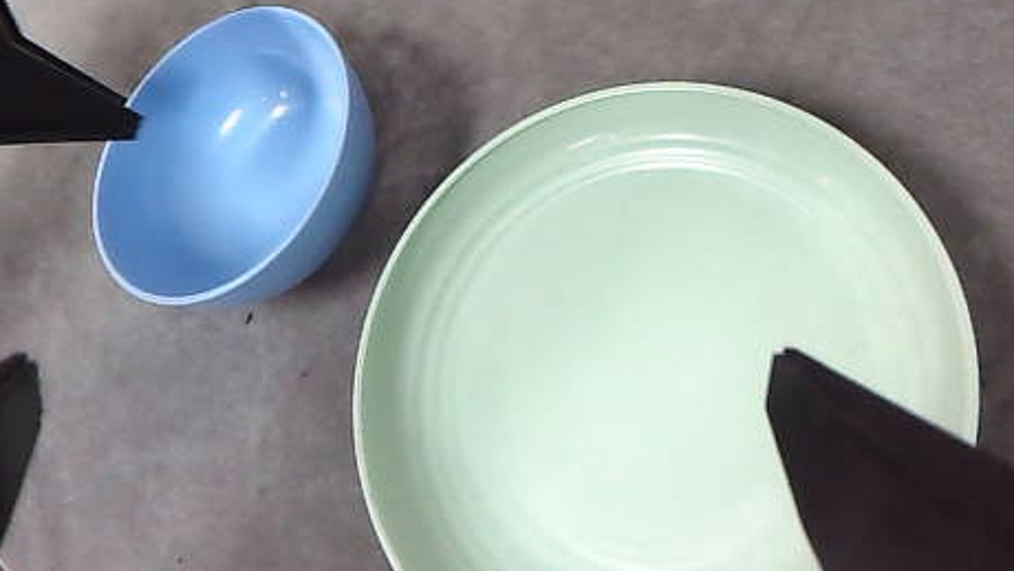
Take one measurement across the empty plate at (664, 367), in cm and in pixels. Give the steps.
True size ≈ 19.5 cm
Opposite edges: (356, 379), (977, 379)
Size in pixels = 977 - 356 = 621 px
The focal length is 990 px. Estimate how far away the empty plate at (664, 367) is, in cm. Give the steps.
Depth = focal length * true size / size in pixels = 990 * 19.5 / 621 = 31.1 cm
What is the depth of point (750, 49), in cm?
36.6
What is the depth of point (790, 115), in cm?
32.1
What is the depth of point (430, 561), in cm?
32.7
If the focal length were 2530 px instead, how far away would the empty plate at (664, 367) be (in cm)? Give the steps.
Depth = focal length * true size / size in pixels = 2530 * 19.5 / 621 = 79.4 cm
